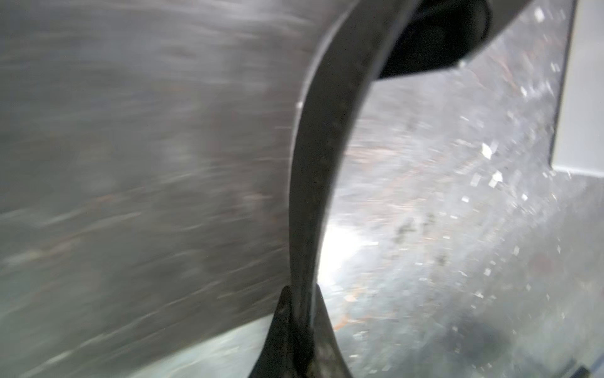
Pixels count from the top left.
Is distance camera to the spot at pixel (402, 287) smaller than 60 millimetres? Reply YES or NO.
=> NO.
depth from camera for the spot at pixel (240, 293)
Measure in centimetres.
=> 8.6
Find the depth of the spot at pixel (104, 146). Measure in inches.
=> 2.4
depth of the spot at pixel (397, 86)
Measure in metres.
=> 0.093
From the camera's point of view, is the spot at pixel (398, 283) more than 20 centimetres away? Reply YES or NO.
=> NO.
